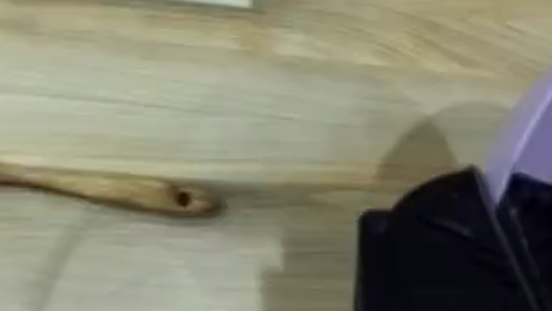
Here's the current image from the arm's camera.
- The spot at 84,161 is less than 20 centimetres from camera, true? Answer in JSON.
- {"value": false}
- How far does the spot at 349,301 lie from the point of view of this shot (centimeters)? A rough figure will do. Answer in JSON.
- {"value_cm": 41}
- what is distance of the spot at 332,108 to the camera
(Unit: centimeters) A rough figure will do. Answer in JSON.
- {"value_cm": 43}
